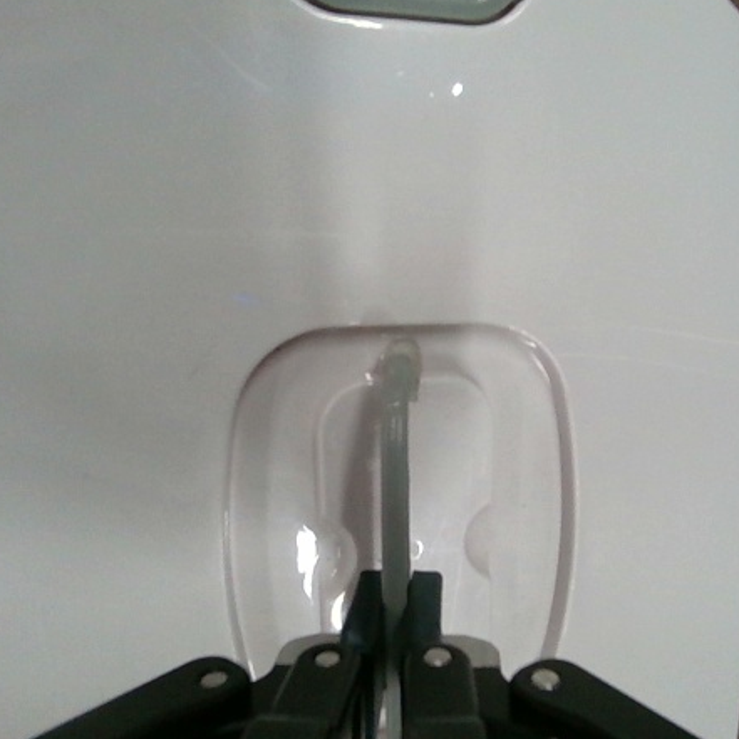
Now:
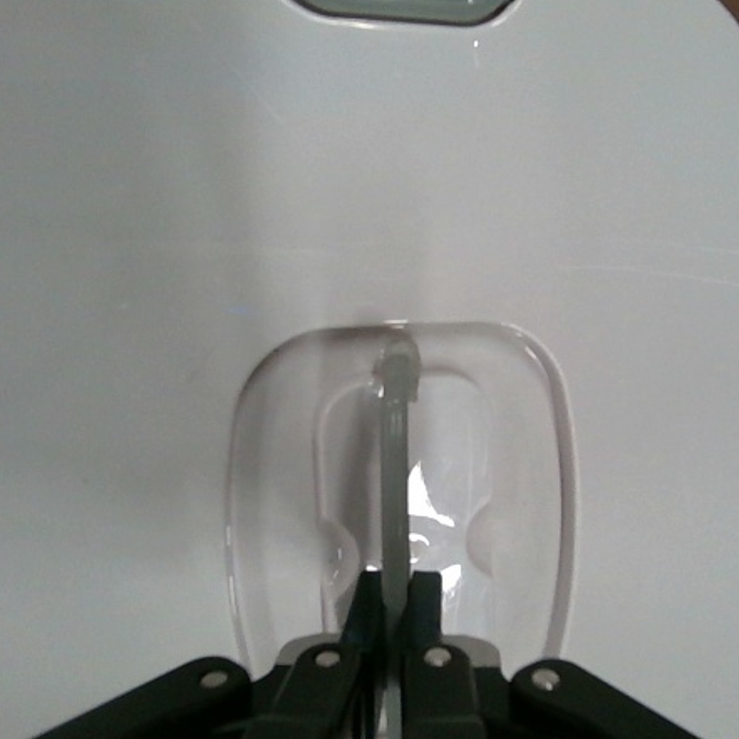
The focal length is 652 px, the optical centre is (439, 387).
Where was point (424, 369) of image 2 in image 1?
moved
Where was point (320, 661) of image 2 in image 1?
on the gripper
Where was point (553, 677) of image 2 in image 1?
on the gripper
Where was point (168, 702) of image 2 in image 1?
on the gripper
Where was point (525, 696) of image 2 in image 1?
on the gripper
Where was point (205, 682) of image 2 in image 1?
on the gripper
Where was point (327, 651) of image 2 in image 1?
on the gripper
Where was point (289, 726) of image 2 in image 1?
on the gripper
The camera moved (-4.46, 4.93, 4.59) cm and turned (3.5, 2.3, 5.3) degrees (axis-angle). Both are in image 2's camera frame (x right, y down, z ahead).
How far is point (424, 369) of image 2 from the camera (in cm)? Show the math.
Same point in image 1: it moved, so can't triangulate
Estimated depth: about 20.2 cm
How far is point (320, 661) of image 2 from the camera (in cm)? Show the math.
Same point in image 1: it moves with the camera, so can't triangulate
Estimated depth: about 11.8 cm
